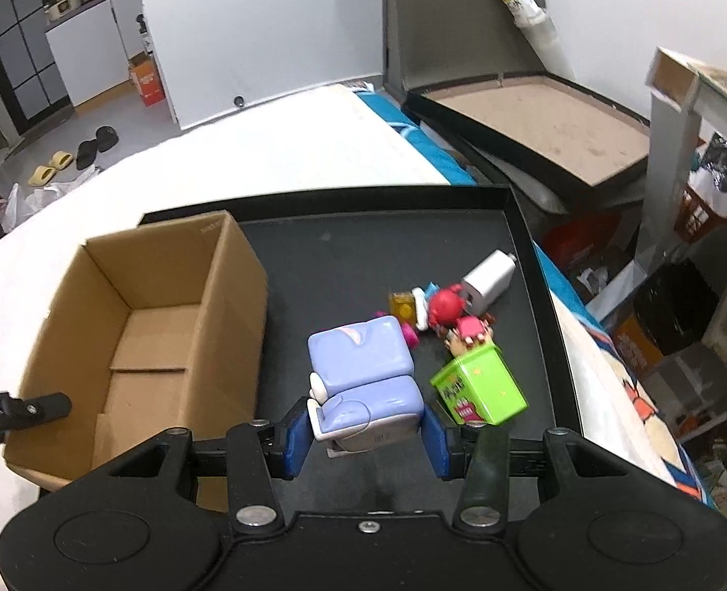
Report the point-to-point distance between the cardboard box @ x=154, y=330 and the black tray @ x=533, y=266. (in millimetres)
Around 338 millimetres.
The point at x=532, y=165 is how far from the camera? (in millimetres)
Around 426 millimetres.
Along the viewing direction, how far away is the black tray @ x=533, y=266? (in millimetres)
Around 306 millimetres.
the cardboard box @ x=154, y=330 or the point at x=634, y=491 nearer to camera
The point at x=634, y=491.
